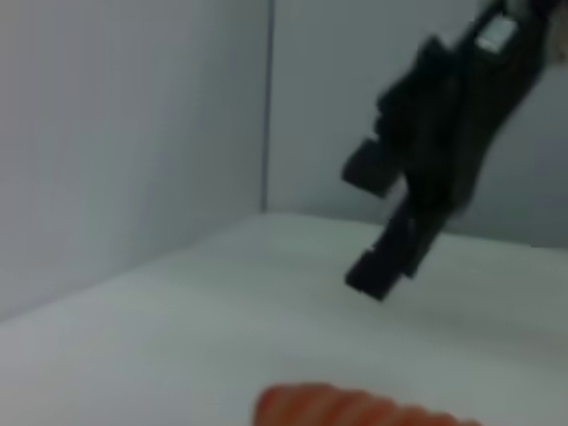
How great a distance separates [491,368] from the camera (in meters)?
0.60

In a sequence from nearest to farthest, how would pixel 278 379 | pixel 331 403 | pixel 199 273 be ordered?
pixel 331 403 → pixel 278 379 → pixel 199 273

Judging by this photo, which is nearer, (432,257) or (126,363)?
(126,363)

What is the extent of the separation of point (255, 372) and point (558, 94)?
1.192 ft

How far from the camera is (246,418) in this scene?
21.02 inches

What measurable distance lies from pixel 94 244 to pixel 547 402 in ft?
1.05

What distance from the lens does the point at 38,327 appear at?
0.65 meters

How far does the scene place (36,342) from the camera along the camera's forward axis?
630 mm

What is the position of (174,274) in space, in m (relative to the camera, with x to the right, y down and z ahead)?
(-0.077, 0.043, 0.754)

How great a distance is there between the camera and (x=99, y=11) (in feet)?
2.26

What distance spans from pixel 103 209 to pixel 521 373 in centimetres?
30.0

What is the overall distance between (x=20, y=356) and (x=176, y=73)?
254mm

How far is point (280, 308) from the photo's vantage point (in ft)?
2.27

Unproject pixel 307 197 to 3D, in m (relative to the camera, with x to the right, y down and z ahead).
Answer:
(0.019, -0.014, 0.910)

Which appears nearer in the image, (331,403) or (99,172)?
(331,403)

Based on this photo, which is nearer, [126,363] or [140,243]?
[126,363]

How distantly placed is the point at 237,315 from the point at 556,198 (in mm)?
299

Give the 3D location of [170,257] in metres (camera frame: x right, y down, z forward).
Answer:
(-0.084, 0.033, 0.795)

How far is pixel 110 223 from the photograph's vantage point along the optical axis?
2.414ft

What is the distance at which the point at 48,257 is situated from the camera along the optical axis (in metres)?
0.69

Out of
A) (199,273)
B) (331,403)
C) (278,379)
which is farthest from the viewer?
(199,273)

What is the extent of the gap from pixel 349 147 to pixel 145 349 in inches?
12.78

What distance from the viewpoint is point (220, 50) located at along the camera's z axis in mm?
818
